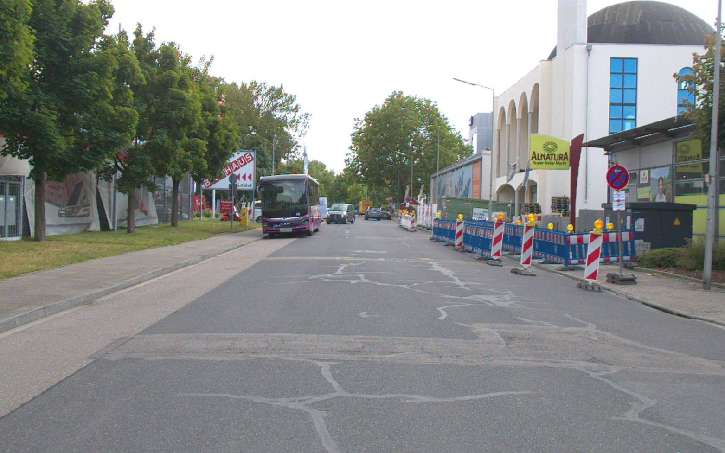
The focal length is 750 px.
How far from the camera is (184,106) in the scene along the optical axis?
31157mm

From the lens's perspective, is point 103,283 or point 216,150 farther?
point 216,150

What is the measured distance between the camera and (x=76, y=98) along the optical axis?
72.4 ft

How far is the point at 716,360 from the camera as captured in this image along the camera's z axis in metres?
8.66

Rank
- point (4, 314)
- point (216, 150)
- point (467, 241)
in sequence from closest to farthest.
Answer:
point (4, 314)
point (467, 241)
point (216, 150)

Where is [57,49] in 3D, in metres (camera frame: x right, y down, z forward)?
(-8.88, -4.89, 21.47)

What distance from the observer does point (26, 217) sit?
2757cm

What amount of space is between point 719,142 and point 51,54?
1800cm

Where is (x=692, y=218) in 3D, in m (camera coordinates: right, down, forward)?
(12.92, -0.30, 29.60)

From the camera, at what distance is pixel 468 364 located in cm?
764

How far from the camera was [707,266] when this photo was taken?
20.7 meters

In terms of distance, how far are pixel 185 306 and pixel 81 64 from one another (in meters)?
14.9

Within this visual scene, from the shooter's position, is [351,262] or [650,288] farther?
[351,262]

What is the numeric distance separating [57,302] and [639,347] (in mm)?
8483

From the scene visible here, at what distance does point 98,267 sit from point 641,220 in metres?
18.1

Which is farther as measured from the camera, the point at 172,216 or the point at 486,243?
the point at 172,216

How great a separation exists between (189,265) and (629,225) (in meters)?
15.3

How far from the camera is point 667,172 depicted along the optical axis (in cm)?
3178

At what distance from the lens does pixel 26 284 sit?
537 inches

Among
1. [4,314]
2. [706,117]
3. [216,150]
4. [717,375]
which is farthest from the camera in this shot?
[216,150]

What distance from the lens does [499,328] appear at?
992 cm

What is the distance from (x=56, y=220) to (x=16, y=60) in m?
16.5

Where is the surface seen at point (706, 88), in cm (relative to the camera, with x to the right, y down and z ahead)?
(848, -324, 1857)
